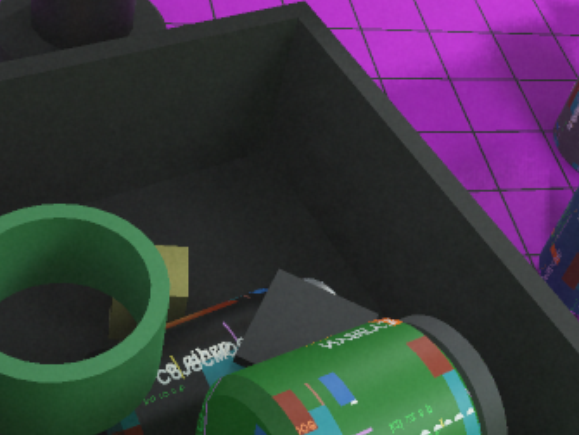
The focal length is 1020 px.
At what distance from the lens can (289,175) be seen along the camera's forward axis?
0.68 metres

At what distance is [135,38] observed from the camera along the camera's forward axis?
572 mm

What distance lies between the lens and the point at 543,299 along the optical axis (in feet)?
1.65

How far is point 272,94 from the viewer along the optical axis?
65.6cm

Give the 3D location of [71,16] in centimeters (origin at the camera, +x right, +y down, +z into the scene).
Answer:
(-13.9, -12.9, 65.9)

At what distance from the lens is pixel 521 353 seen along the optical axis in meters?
0.52

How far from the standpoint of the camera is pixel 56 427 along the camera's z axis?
43.6 cm

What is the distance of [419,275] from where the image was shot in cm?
58.1

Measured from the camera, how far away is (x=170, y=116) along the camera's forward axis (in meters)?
0.62

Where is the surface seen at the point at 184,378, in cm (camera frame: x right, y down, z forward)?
(-4.8, 7.3, 47.7)

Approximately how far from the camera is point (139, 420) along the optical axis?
46.3 centimetres
